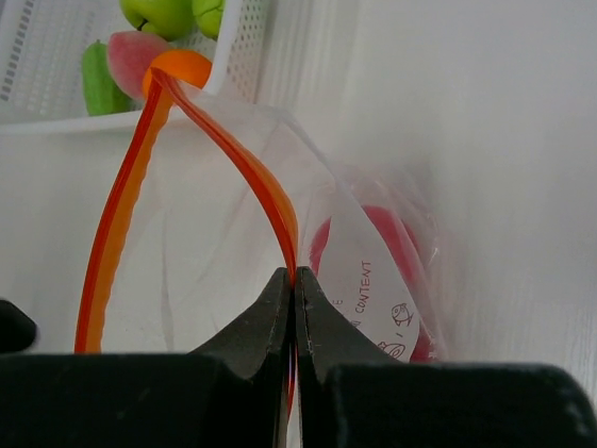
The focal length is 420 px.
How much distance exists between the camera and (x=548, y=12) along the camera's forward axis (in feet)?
1.060

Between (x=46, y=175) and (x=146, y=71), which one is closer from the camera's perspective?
(x=146, y=71)

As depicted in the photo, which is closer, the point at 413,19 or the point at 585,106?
the point at 585,106

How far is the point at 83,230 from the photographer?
0.510 metres

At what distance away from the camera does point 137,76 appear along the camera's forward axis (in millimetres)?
428

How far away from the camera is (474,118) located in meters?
0.332

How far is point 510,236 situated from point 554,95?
0.114 m

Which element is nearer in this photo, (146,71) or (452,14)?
(452,14)

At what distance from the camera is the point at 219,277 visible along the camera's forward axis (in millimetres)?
391

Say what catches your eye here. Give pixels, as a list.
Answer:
- orange-red zipper strip (123,205)

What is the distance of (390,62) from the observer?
1.233 feet

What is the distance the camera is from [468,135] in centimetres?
33.1

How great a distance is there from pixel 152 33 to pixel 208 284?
10.94 inches

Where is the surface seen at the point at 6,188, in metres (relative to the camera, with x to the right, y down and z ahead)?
(-0.422, -0.051, 0.603)

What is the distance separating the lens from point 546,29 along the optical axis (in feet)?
1.054

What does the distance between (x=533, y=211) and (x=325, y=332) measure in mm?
271

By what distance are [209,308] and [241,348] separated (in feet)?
1.058

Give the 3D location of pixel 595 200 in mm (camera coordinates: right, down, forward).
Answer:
(207, -16, 284)
